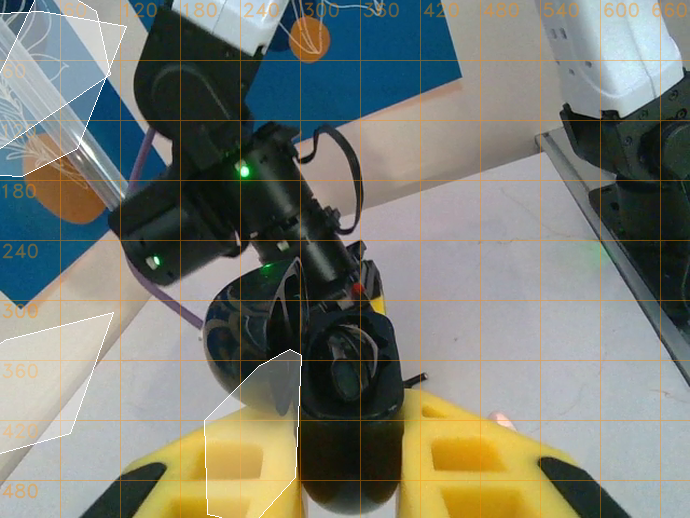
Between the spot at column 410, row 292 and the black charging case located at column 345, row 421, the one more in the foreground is the black charging case located at column 345, row 421.
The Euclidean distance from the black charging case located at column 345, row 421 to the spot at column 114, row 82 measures 31.7 inches.
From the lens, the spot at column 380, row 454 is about 2.8 inches away.
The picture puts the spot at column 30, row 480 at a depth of 19.1 inches.
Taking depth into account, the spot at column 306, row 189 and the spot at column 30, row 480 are 19.4 inches apart.
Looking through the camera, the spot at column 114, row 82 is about 27.5 inches away.
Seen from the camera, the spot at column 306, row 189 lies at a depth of 11.6 inches.
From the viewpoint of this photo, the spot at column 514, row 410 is 12.1 inches away.
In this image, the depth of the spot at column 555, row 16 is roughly 11.2 inches.
